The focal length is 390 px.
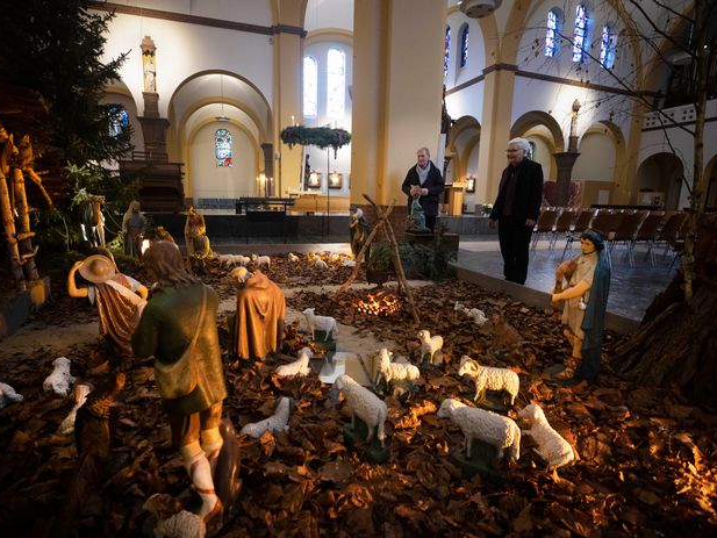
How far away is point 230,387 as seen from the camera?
2.97 meters

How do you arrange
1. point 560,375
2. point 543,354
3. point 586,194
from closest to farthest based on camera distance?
point 560,375 < point 543,354 < point 586,194

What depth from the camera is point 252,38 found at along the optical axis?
17.3m

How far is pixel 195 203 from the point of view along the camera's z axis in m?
24.4

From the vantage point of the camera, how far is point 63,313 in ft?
15.0

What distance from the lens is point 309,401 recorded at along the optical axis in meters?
2.85

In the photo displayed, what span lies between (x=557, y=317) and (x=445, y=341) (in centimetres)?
174

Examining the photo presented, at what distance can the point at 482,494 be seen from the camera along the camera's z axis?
6.81 ft

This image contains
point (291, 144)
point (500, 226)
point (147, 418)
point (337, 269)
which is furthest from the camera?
point (291, 144)

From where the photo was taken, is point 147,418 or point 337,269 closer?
point 147,418

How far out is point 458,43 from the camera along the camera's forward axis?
70.0 feet

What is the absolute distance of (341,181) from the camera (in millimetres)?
25110

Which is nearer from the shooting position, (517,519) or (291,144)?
(517,519)

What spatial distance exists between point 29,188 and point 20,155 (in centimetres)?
128

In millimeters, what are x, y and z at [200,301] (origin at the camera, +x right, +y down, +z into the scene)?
(-647, 133, 1589)

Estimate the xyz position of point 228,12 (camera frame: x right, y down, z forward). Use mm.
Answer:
(-5610, -11059, 16737)

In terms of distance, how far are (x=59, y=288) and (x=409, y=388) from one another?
16.8 feet

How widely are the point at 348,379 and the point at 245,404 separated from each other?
2.78ft

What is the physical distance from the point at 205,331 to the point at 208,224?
32.3 ft

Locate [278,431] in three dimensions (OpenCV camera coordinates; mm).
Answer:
(-497, 1008, 2412)

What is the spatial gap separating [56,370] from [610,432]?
389 centimetres

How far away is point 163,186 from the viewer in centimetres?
1133

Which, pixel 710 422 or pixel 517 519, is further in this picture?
pixel 710 422
